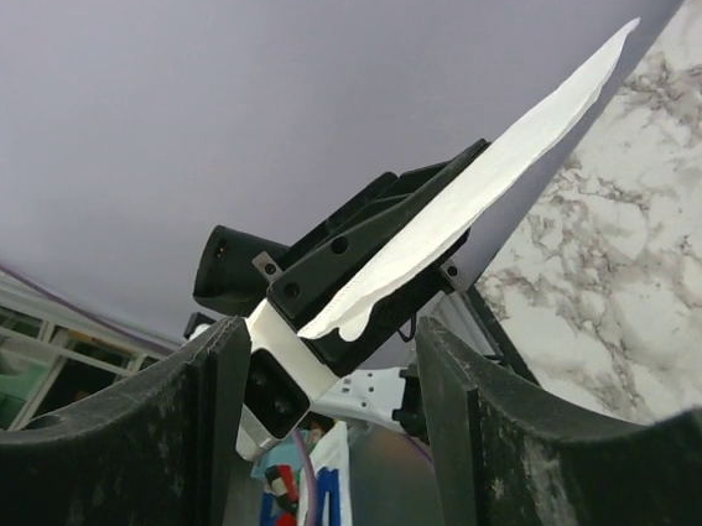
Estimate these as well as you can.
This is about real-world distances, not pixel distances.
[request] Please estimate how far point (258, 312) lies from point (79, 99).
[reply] About 21.0 in
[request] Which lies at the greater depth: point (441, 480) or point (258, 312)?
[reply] Point (258, 312)
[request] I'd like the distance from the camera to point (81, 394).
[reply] About 97.9 in
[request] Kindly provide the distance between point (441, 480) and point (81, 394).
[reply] About 111.8 in
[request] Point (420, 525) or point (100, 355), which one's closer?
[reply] Point (420, 525)
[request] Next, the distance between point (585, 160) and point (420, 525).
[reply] About 21.4 in
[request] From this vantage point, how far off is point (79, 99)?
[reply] About 24.5 in
